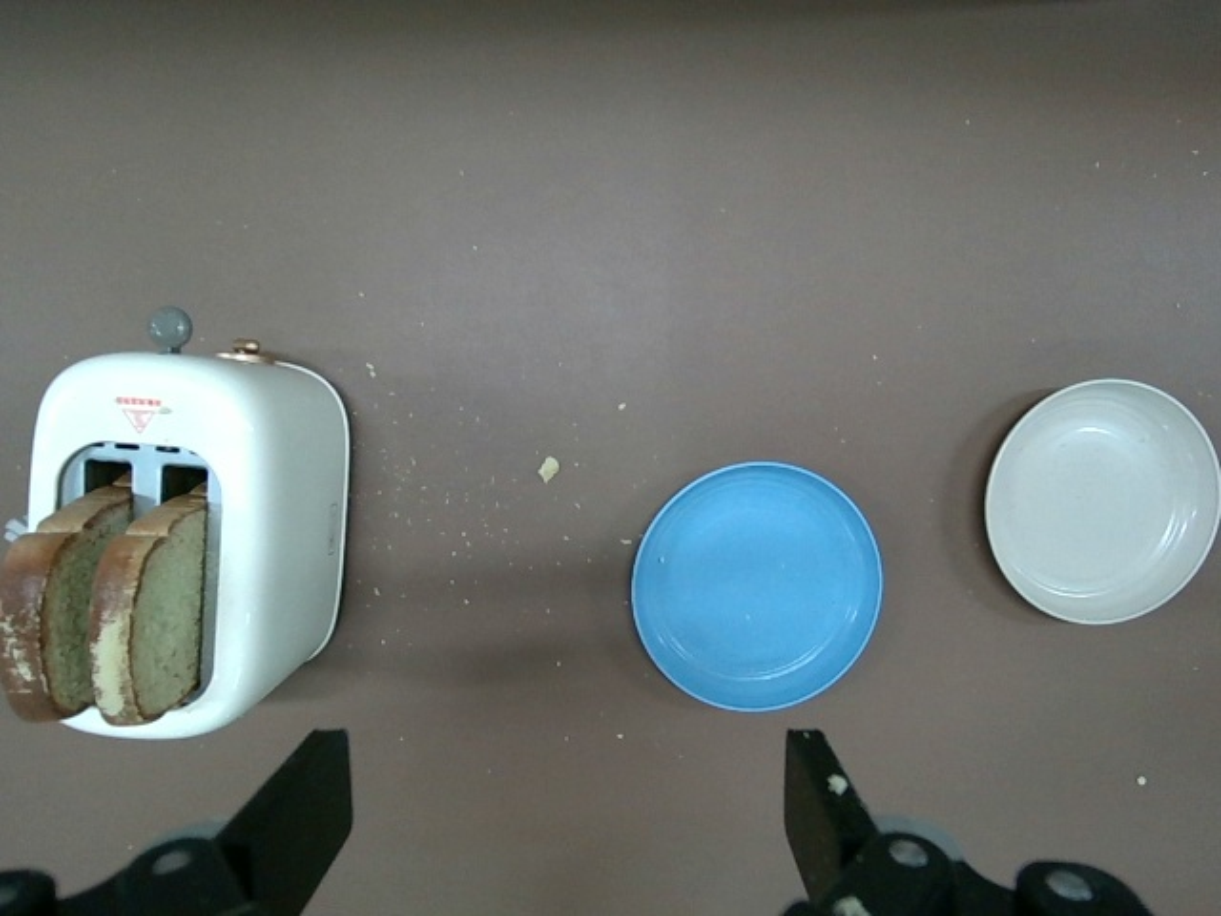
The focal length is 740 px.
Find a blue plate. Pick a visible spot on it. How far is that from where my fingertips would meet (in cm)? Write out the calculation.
Where the fingertips would meet: pixel (570, 745), depth ~ 16.4 cm
Blue plate: pixel (756, 586), depth ~ 59.4 cm
Forward = object depth - fingertip depth = 59.4 - 16.4 = 43.0 cm
Right of the fingertips ~ 12.2 cm
Down from the fingertips ~ 3.5 cm
Straight-line distance = sqrt(forward**2 + right**2 + down**2) = sqrt(43.0**2 + 12.2**2 + 3.5**2) = 44.8 cm
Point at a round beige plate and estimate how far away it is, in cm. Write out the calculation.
Location: (1105, 502)
Edge pixels: (1101, 380), (1101, 624)
Size in pixels = 624 - 380 = 244 px
Real size ~ 19.8 cm
Distance = focal length * real size / size in pixels = 740 * 19.8 / 244 = 60.0 cm
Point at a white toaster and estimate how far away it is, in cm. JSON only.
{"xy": [275, 506], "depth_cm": 43.3}
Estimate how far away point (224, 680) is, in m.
0.419
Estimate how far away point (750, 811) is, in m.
0.616
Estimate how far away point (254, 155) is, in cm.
54.8
